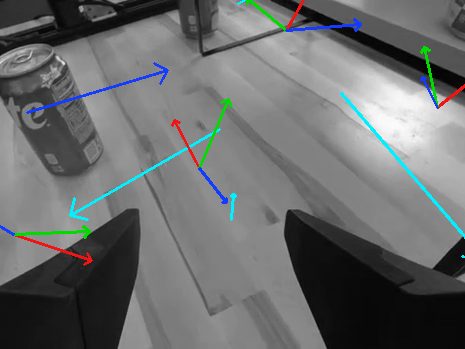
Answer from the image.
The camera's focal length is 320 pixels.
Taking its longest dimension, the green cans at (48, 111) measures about 5 inches.
